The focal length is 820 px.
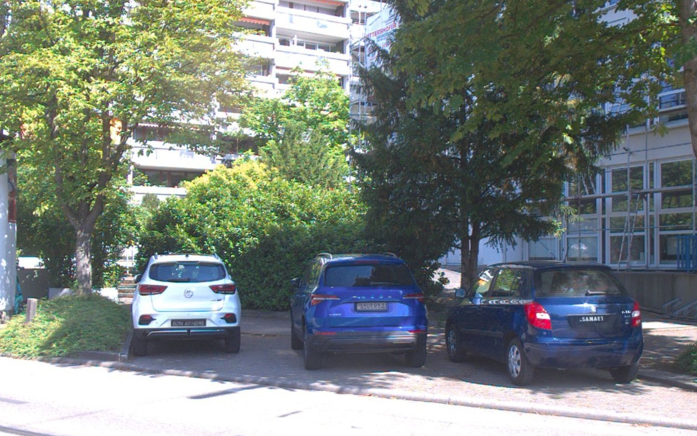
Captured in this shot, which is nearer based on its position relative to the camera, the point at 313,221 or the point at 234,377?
the point at 234,377

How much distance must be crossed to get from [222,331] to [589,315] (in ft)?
19.9

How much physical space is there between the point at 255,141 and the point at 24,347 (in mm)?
41631

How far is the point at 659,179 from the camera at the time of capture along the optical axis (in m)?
23.0

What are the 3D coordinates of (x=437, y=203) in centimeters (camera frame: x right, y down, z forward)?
(181, -29, 1659)

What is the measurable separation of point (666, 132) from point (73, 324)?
37.1 ft

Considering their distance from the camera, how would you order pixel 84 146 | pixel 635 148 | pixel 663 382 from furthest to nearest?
pixel 635 148
pixel 84 146
pixel 663 382

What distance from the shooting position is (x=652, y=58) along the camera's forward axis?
1484cm

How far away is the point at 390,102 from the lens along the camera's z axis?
17675 millimetres

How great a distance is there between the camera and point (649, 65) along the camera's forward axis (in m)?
15.5

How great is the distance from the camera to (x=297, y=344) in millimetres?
14323

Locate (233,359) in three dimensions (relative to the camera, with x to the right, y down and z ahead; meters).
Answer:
(-1.80, 2.11, 12.81)

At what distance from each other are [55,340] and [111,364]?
5.49 feet

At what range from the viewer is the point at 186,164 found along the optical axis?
52799 millimetres

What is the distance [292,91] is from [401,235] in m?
33.9

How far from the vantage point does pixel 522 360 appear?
10.1 metres

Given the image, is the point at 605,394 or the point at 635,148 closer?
the point at 605,394

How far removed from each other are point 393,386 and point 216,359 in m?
3.75

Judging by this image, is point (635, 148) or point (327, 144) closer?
point (635, 148)

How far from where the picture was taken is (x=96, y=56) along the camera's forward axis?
57.3 ft

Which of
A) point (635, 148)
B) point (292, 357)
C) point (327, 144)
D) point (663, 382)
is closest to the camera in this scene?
point (663, 382)

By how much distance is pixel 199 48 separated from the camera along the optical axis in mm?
18198

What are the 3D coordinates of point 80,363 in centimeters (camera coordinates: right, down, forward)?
(-414, 215, 1265)
